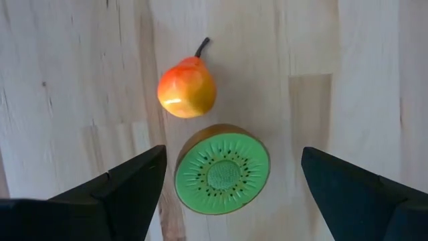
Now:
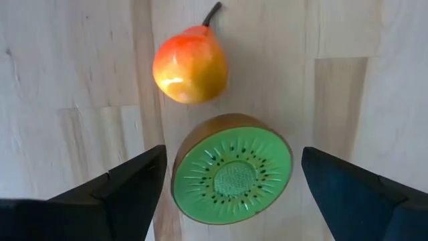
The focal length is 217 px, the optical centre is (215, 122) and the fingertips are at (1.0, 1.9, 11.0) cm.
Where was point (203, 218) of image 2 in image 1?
[200, 209]
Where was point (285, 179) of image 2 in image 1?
[265, 175]
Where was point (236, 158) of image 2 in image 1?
[223, 158]
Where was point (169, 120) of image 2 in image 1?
[171, 132]
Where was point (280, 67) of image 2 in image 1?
[260, 85]
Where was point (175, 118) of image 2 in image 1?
[175, 130]
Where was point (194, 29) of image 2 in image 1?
[188, 60]
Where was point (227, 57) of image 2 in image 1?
[216, 79]
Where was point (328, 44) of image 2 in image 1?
[297, 64]
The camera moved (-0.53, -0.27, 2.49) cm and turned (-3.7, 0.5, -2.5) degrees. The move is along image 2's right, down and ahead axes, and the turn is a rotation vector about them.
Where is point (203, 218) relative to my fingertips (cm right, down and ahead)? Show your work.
In image 1: (200, 209)
Lens distortion: small
Without the rotation = (200, 209) rotated by (3.7, -0.5, 2.5) degrees = (195, 192)
Parallax in y = 192 − 218 = -26 px
Pixels from centre = 192 − 122 = 70 px
Depth = (focal length × move down − pixels from centre × move ahead) / parallax = (217 × (-0.27) − 70 × 2.49) / (-26) = (-58.59 − 174.3) / (-26) = -232.89 / (-26) = 9.0 cm
Right of the camera = (x − centre x) × depth / focal length = (203 − 215) × 9.0 / 217 = -0.5 cm
Down from the camera = (y − centre y) × depth / focal length = (218 − 122) × 9.0 / 217 = 4.0 cm
Offset = (right, down, depth) − fingertips = (-0.5, 4.0, 9.0) − (1.0, 1.9, 11.0) = (-1.5, 2.1, -2.0) cm
Between the fingers? maybe
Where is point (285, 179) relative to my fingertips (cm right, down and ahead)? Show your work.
In image 1: (265, 175)
Lens distortion: small
Without the rotation = (265, 175) rotated by (3.7, -0.5, 2.5) degrees = (260, 162)
Parallax in x = 260 − 285 = -25 px
Pixels from centre = 260 − 215 = 45 px
Depth = (focal length × move right − pixels from centre × move ahead) / parallax = (217 × (-0.53) − 45 × 2.49) / (-25) = (-115.01 − 112.05) / (-25) = -227.06 / (-25) = 9.1 cm
Right of the camera = (x − centre x) × depth / focal length = (285 − 215) × 9.1 / 217 = 2.9 cm
Down from the camera = (y − centre y) × depth / focal length = (179 − 122) × 9.1 / 217 = 2.4 cm
Offset = (right, down, depth) − fingertips = (2.9, 2.4, 9.1) − (1.0, 1.9, 11.0) = (1.9, 0.5, -1.9) cm
Between the fingers? yes
